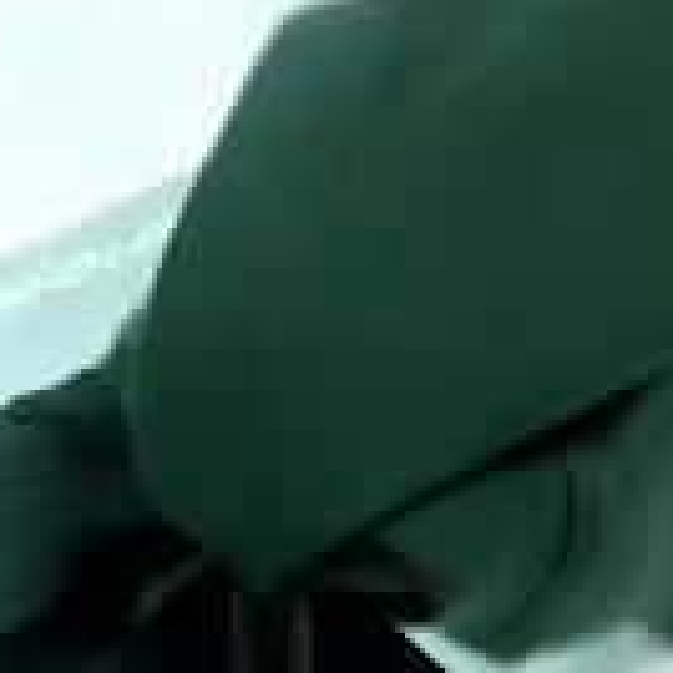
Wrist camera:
From the look of it, the spot at (7, 336) is 0.471 m from the camera.
The spot at (17, 255) sits 0.474 m from the camera.
The real-world distance between the spot at (7, 336) and the spot at (134, 159) is approximately 0.086 m.
Looking through the camera, the spot at (48, 255) is about 0.475 m away.
The spot at (22, 220) is at a depth of 0.476 m.
The spot at (134, 159) lies at roughly 0.482 m from the camera.
The camera sees the spot at (32, 376) at a depth of 0.471 m.
The camera sees the spot at (134, 199) at a depth of 0.480 m.
